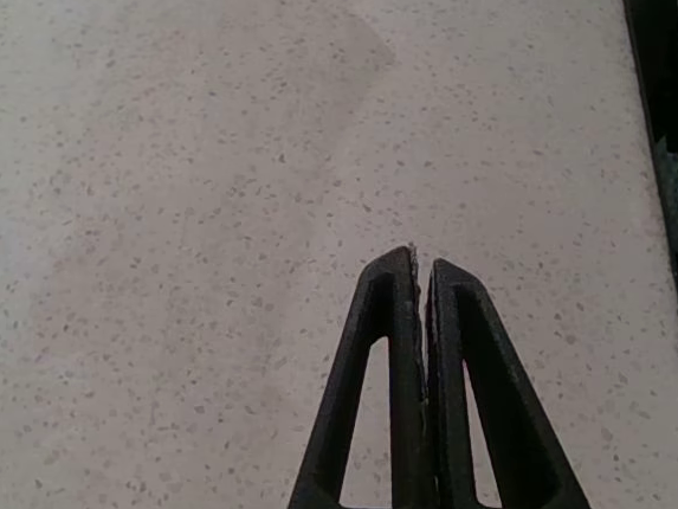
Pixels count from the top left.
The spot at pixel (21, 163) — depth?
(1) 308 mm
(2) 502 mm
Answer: (1) 308 mm
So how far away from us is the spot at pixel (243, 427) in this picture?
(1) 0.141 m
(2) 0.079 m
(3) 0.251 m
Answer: (3) 0.251 m
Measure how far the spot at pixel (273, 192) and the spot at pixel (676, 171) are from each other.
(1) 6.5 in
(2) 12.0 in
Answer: (1) 6.5 in
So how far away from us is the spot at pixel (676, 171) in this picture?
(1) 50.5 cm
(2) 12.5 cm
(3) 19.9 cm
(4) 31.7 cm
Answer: (4) 31.7 cm
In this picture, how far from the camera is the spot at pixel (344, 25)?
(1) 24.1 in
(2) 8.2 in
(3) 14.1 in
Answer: (3) 14.1 in
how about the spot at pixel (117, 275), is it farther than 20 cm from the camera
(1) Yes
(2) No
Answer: (1) Yes
